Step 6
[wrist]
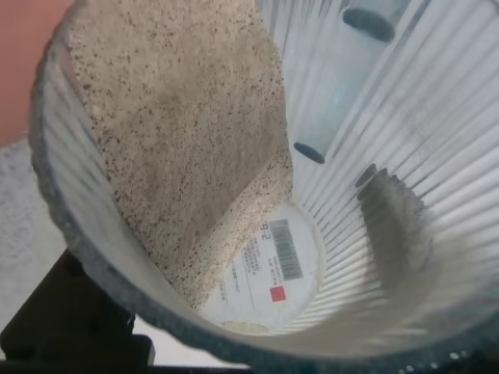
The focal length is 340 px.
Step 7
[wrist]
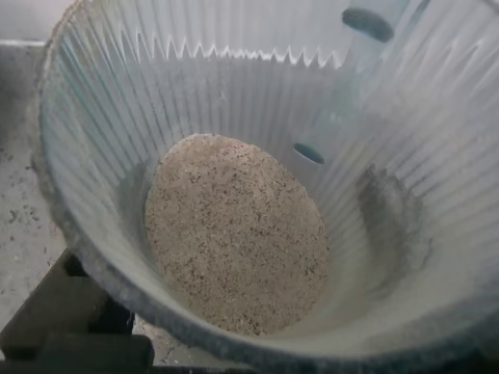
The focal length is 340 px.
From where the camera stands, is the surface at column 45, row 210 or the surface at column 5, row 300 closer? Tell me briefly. The surface at column 5, row 300, it seems.
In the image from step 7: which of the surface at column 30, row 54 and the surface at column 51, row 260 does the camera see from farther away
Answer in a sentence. The more distant is the surface at column 30, row 54.
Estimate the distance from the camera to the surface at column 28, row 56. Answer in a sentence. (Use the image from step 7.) I'd say 23.3 cm.
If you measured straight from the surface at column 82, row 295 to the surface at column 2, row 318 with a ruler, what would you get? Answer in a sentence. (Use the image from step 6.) It's about 30.8 cm.
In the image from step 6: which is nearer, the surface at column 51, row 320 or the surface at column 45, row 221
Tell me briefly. Should be the surface at column 51, row 320.
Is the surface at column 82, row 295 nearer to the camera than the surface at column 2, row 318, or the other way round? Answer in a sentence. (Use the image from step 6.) The surface at column 82, row 295 is closer.
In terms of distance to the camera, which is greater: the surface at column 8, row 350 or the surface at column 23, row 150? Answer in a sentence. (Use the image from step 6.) The farther one is the surface at column 23, row 150.
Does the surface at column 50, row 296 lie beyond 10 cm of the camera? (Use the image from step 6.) No.
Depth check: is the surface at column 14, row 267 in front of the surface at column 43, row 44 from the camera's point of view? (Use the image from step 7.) Yes.
